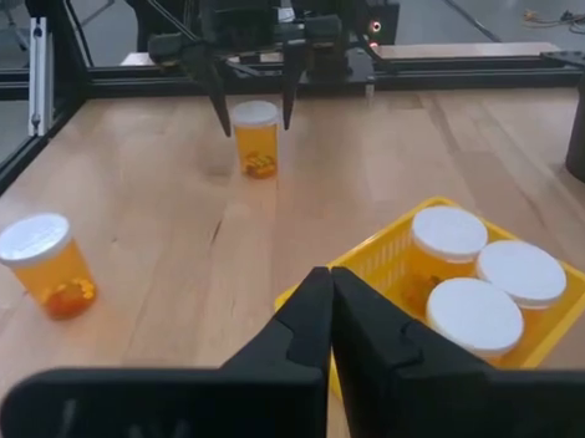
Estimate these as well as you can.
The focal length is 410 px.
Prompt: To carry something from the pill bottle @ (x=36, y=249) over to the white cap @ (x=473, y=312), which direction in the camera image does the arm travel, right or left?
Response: right

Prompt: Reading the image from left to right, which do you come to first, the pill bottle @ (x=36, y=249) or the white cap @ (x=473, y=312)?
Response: the pill bottle

